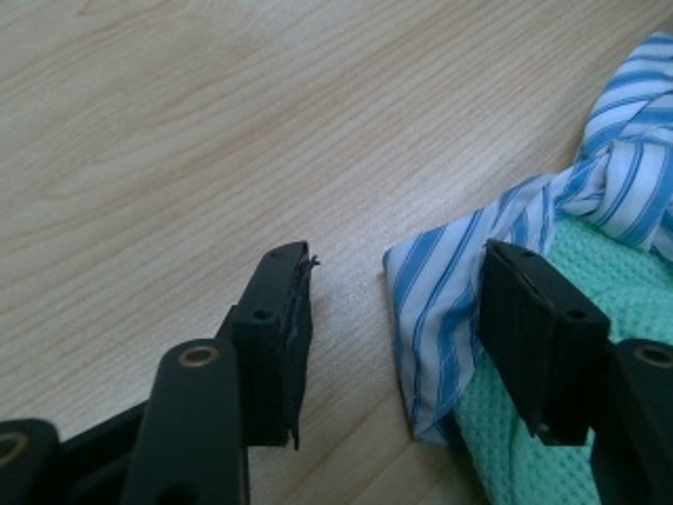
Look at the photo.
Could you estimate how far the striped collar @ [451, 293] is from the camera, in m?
0.091 m
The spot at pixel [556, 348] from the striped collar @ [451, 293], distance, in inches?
1.1 in
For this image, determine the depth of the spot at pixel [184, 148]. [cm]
13.1 cm
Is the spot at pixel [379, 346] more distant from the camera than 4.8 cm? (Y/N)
Y
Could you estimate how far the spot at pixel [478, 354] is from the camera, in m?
0.090 m
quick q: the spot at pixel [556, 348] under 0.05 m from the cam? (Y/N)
N
